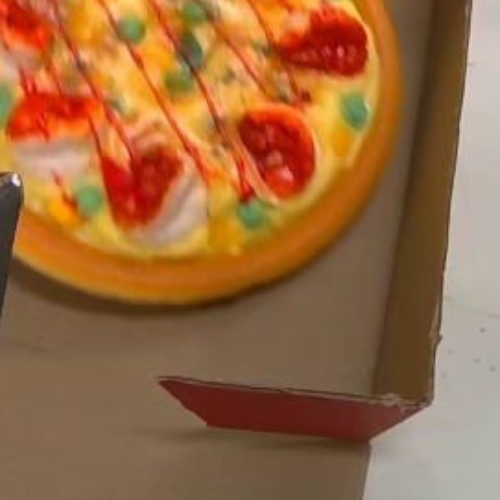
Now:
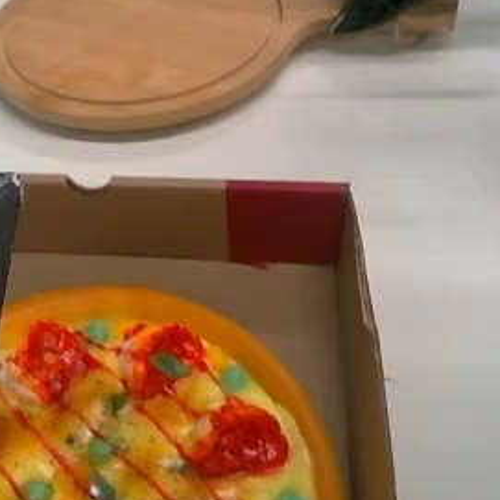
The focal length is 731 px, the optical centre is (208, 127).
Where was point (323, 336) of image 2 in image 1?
[411, 30]
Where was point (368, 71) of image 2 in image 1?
out of view
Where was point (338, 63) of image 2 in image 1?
out of view
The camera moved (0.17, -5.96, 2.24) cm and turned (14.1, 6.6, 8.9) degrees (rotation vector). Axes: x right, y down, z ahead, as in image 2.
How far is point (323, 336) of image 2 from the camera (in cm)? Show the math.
In image 1: (411, 30)
Lens distortion: small
With the camera's turn undone = (411, 30) rotated by (-14.1, -6.6, -8.9) degrees = (319, 187)
Shift in y = 187 - 336 = -149 px
Pixels from centre = 187 - 127 = 60 px
Depth = (focal length · move down - pixels from centre · move ahead) / shift = (731 · (-5.96) - 60 · 2.24) / (-149) = (-4356.76 - 134.4) / (-149) = -4491.16 / (-149) = 30.1 cm
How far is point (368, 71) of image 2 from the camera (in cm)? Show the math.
In image 1: out of view, so can't triangulate
Depth by eye ≈ 43.3 cm
